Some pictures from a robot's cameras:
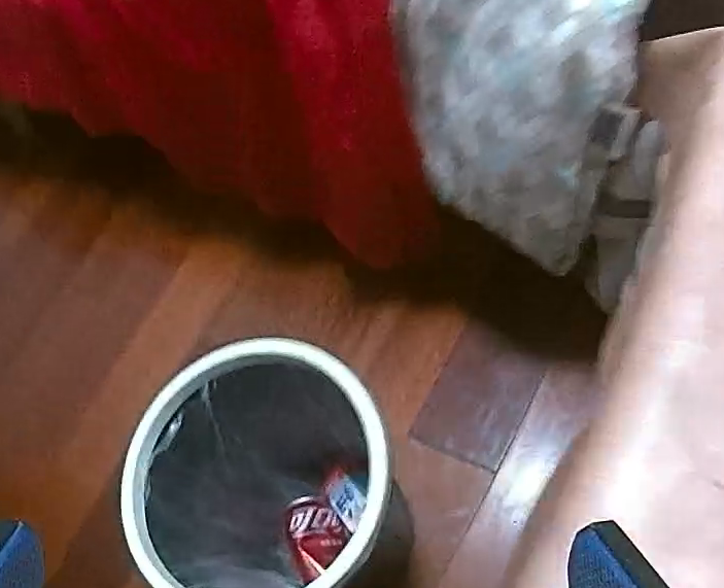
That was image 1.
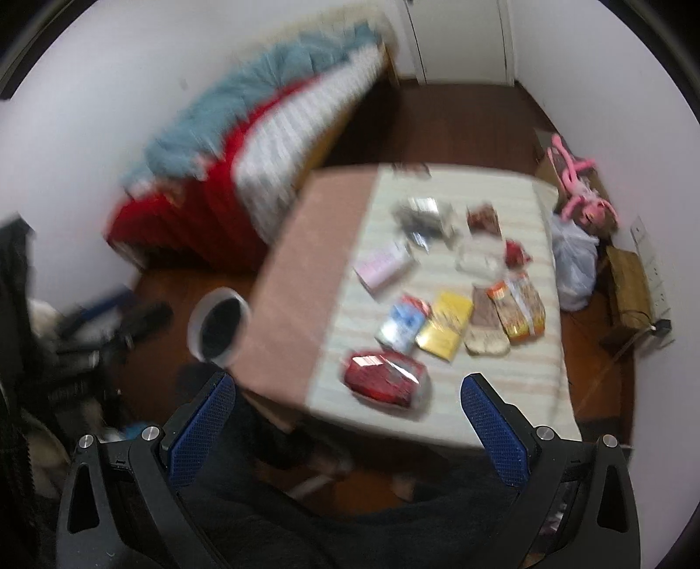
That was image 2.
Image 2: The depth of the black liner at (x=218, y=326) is 89 cm.
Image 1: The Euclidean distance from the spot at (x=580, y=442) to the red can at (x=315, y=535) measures 45 cm.
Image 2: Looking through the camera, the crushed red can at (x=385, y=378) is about 35 cm away.
